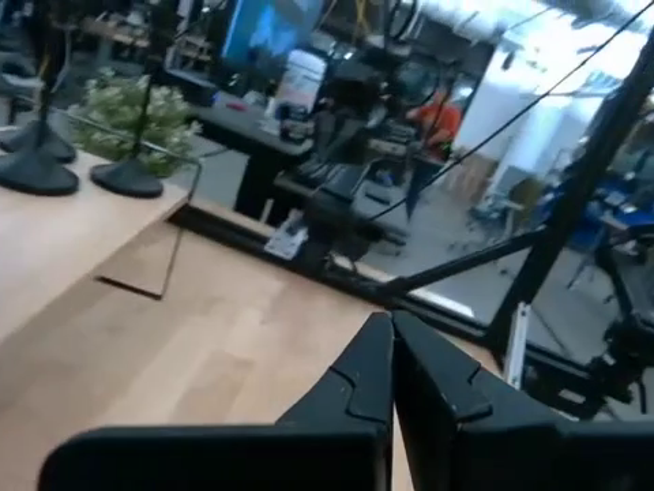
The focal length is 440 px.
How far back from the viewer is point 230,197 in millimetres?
1125

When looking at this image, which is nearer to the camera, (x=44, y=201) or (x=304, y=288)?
(x=44, y=201)

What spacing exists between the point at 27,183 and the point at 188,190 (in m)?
0.172

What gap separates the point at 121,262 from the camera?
0.601 meters

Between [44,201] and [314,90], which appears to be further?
[314,90]

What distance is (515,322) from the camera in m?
0.741

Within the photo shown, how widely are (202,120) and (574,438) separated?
1.119m

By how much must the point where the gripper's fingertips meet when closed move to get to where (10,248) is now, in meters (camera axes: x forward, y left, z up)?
(0.172, 0.212, 0.018)

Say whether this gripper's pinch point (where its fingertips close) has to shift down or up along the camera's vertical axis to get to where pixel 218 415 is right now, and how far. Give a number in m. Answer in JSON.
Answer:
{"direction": "down", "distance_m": 0.139}

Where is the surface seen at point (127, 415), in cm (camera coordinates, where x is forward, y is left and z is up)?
(37.9, 17.0, -14.5)

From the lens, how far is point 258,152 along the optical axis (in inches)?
42.04

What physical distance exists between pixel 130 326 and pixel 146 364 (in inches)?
2.51

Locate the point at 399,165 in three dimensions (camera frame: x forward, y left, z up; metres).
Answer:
(0.594, -0.099, 0.108)

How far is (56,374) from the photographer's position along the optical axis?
39.1cm

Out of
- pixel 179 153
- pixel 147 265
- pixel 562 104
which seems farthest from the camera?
pixel 562 104

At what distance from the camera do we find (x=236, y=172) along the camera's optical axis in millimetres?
1100

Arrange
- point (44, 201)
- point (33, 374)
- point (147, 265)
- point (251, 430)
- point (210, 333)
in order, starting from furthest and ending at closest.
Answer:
point (147, 265) > point (210, 333) > point (33, 374) > point (44, 201) > point (251, 430)

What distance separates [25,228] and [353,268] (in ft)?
1.911

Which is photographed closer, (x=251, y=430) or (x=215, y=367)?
(x=251, y=430)

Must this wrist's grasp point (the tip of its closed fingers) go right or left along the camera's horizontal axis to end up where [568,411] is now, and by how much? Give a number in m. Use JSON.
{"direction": "right", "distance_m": 0.429}

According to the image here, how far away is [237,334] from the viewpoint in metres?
0.545

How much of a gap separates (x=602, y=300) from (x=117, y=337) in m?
5.222

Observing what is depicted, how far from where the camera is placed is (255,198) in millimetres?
1106

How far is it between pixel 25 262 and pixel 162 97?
436 millimetres

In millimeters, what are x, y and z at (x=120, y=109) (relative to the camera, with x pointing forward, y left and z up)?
(623, 286, 188)

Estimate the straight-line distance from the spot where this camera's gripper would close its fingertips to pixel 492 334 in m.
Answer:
0.745

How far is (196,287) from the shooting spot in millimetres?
612
